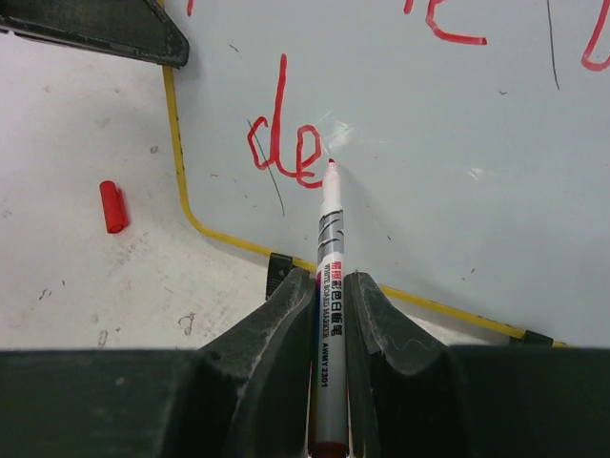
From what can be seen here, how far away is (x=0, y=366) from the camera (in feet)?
0.108

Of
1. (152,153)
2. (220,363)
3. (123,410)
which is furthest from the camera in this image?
(152,153)

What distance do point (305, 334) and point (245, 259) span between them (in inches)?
7.52

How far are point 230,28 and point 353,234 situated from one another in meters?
0.117

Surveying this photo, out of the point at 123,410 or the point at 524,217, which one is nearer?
the point at 123,410

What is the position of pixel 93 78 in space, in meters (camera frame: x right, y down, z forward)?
(-0.185, -0.133, 0.377)

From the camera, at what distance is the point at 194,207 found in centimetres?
26.4

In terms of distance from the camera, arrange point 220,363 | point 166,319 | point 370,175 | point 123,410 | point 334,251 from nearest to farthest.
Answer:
point 123,410, point 220,363, point 334,251, point 370,175, point 166,319

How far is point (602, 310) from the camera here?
18.1 centimetres

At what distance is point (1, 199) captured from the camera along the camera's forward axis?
1.145ft

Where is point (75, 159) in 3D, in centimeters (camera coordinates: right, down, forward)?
(-18.5, -5.6, 34.8)

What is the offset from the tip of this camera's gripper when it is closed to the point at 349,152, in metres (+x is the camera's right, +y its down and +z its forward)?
(0.013, -0.055, 0.052)

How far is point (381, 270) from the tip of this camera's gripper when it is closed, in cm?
8.5

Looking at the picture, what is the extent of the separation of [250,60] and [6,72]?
331mm

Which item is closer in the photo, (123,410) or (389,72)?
(123,410)

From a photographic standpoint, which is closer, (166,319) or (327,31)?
(327,31)

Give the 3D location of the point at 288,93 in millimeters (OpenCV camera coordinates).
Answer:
(-8, -65, 199)

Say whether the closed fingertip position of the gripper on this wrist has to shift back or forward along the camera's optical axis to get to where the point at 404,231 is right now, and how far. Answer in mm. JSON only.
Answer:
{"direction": "forward", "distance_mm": 59}

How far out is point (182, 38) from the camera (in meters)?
0.203

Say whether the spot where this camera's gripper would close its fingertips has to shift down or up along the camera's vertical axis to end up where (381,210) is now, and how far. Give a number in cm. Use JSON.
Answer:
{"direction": "up", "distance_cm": 2.7}

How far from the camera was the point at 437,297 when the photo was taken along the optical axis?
0.218 m

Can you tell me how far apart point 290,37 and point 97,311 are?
0.224 meters

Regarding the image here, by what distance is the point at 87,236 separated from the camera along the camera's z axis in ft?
1.045

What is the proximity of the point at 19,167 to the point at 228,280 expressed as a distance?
217 millimetres

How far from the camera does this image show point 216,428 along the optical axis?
0.039 meters

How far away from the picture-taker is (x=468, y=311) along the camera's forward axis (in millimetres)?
214
